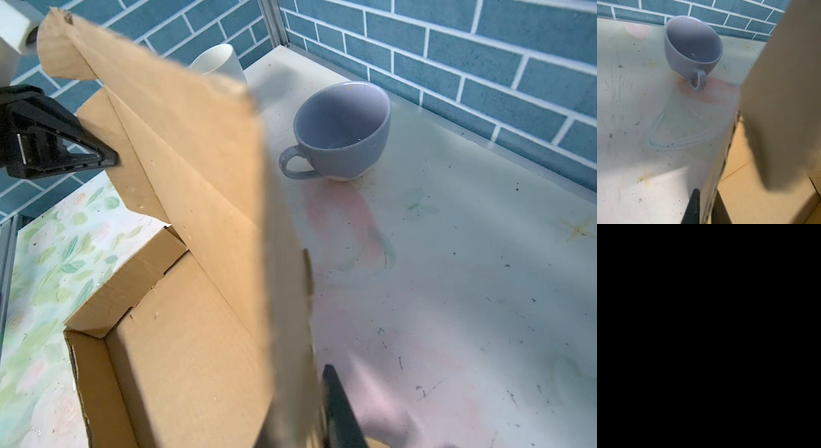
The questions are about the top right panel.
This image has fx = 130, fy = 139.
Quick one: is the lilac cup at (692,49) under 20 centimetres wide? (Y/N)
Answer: Y
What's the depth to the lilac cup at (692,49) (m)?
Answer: Approx. 0.322 metres
